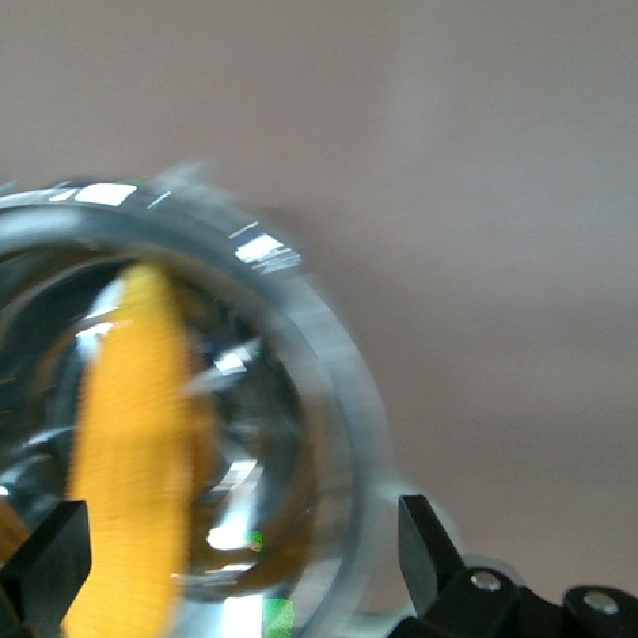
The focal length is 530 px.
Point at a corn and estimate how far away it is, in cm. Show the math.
Position in the image: (129, 435)
Opposite edges: (75, 447), (195, 463)
Size in the image = √((195 − 75)² + (463 − 447)²) = 121 px
Actual size ≈ 5.3 cm
Depth = focal length × actual size / size in the image = 530 × 5.3 / 121 = 23.2 cm
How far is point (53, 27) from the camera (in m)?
0.313
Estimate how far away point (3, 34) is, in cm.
31.5
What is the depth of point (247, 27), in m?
0.309
